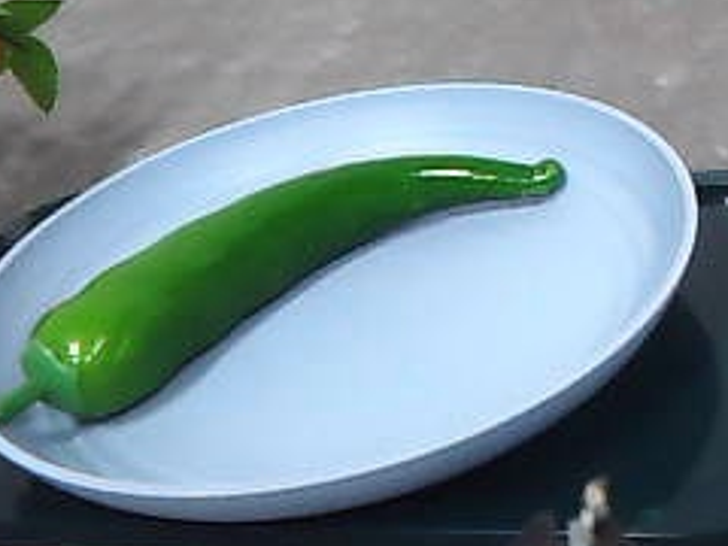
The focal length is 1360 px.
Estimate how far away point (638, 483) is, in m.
0.314
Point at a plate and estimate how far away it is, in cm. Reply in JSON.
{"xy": [468, 329], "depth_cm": 36.8}
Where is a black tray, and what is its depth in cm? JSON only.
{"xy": [699, 429], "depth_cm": 32.7}
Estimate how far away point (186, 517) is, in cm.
30.4
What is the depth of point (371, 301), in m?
0.387
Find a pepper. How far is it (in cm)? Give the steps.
Position in the image: (165, 304)
Edges: (7, 392), (472, 156)
Size in the image = √((472 − 7)² + (392 − 156)²) = 521 px
Physical size ≈ 14.9 cm
Depth = focal length × physical size / size in the image = 1360 × 14.9 / 521 = 38.9 cm
